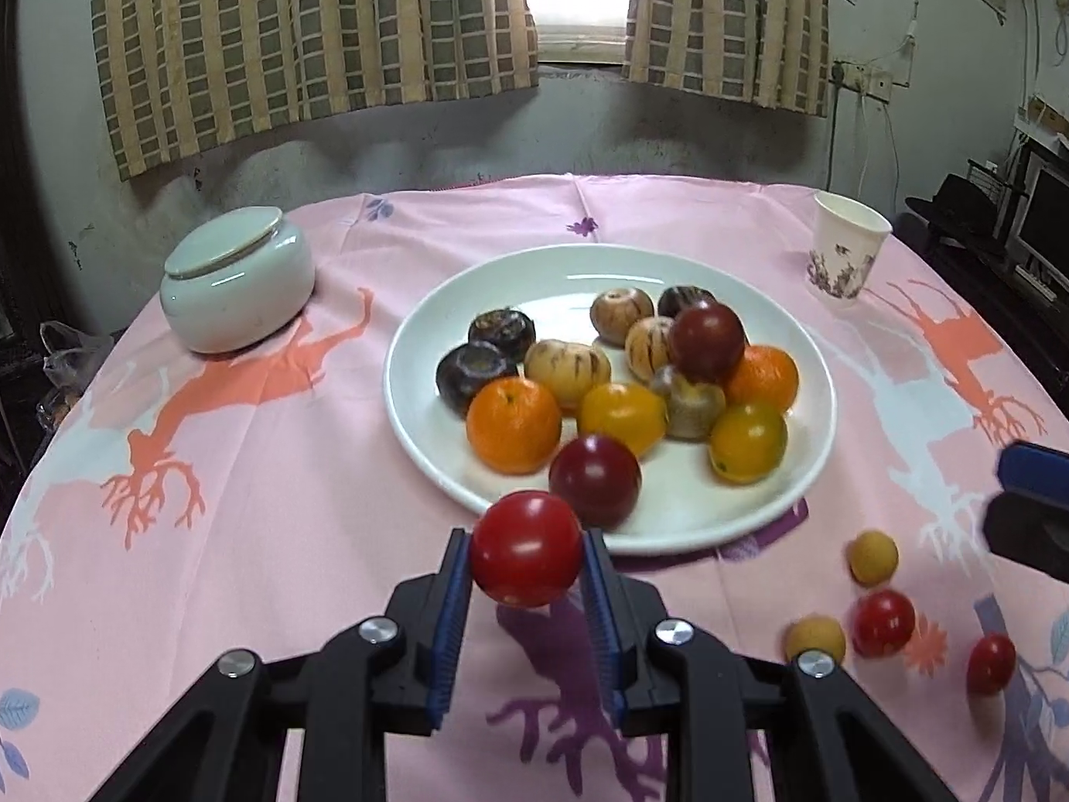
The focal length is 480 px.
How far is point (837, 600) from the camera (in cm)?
17.5
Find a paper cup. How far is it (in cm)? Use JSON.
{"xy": [845, 258], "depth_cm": 30.4}
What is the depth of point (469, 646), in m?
0.176
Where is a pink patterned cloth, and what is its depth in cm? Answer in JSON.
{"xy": [254, 518], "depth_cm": 21.7}
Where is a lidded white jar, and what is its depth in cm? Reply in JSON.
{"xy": [238, 282], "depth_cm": 29.1}
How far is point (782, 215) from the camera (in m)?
0.446
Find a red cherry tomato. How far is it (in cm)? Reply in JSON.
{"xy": [526, 560], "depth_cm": 10.7}
